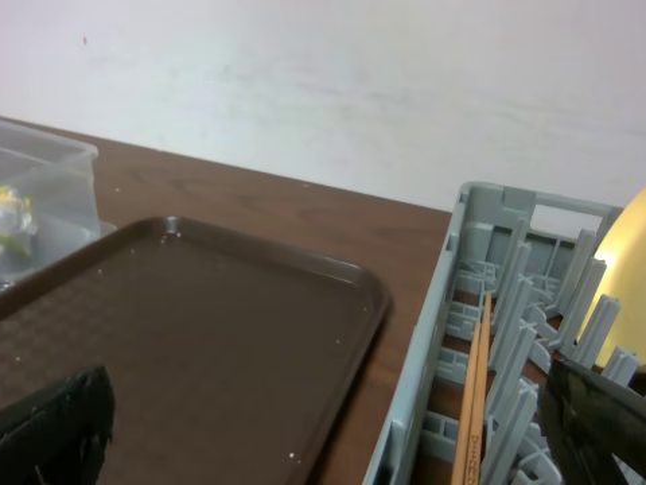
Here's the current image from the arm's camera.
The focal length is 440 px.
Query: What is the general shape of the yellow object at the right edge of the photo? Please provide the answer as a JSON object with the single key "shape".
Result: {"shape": "round"}
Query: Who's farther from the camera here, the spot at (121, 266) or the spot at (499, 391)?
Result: the spot at (121, 266)
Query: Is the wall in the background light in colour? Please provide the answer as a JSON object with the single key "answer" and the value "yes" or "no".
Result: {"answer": "yes"}
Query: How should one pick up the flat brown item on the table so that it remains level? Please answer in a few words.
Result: Hold opposite edges and lift evenly.
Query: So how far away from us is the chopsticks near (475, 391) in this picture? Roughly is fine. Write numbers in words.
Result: twelve inches
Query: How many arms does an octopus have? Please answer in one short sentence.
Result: An octopus has eight arms.
